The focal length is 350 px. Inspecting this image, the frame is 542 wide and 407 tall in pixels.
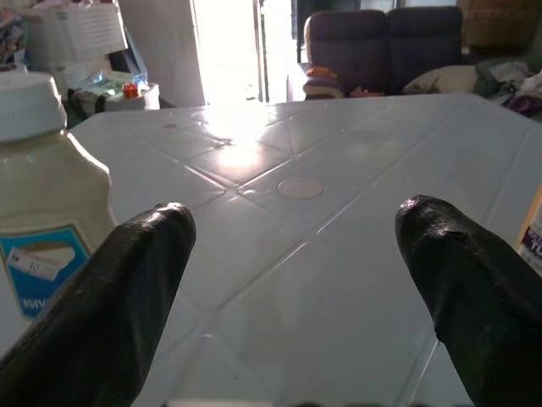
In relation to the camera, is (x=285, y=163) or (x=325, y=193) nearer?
(x=325, y=193)

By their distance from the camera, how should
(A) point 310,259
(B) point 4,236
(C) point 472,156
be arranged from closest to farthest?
(B) point 4,236 < (A) point 310,259 < (C) point 472,156

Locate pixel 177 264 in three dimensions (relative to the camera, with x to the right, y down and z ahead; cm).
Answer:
(-2.6, 1.6, 9.1)

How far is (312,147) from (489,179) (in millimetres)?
214

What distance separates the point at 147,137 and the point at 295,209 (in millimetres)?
342

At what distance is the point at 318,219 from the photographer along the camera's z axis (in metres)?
0.311

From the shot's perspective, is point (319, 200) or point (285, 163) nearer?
point (319, 200)

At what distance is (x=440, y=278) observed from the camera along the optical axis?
0.260 feet

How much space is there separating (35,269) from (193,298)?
10.9 centimetres

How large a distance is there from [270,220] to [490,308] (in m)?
0.256

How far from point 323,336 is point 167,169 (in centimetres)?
31.7

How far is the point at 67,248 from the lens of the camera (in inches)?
5.70

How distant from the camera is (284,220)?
1.034 feet

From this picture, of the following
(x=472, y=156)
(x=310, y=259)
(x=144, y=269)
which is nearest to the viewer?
(x=144, y=269)

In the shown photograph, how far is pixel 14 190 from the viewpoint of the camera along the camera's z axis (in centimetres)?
12.7

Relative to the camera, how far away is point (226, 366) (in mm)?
187

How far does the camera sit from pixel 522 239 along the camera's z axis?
0.213 metres

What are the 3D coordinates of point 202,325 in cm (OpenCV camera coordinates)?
(-4.4, 7.6, 21.3)

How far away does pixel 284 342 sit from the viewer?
199mm

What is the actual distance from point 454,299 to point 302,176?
1.066 ft

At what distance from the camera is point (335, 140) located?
0.496 meters

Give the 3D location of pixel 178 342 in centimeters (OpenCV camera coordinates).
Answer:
(-5.7, 8.2, 20.3)

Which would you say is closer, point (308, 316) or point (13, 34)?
point (308, 316)
